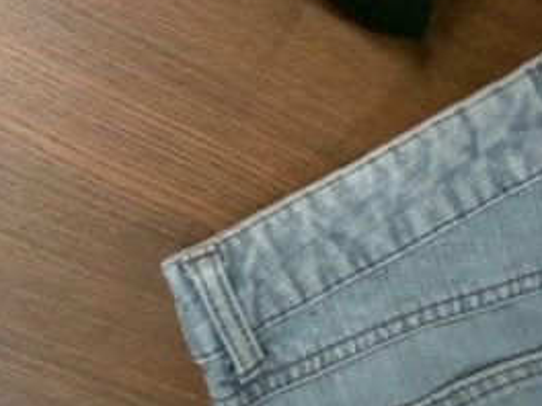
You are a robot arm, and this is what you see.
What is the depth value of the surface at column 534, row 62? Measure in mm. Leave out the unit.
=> 260
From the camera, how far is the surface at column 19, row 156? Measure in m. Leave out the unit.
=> 0.248
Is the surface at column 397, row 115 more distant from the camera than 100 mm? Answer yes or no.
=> Yes.
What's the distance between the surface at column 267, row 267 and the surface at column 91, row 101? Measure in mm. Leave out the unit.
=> 91
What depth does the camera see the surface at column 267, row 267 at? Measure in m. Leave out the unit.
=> 0.258
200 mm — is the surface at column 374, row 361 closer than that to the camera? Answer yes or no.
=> No.
